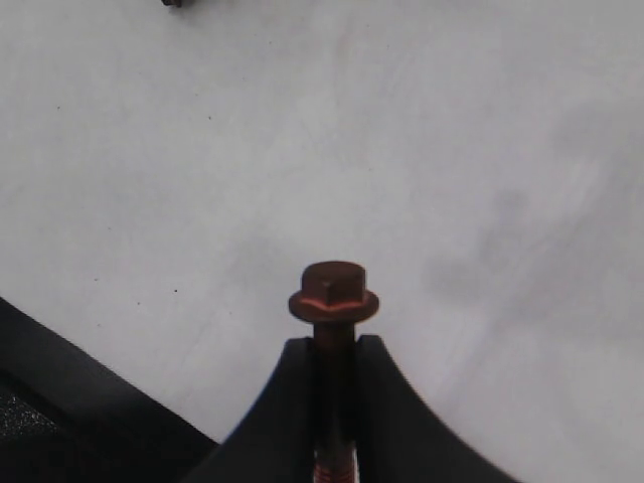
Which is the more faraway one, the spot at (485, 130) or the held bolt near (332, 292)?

the spot at (485, 130)

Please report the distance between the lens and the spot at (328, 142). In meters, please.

about 0.298m

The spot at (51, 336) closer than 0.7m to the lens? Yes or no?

yes

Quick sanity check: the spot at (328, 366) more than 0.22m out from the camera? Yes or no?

no

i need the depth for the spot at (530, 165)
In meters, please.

about 0.291m

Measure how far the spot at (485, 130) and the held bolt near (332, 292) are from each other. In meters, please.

about 0.225m

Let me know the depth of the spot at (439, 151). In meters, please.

about 0.294m

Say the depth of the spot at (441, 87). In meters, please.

about 0.295m

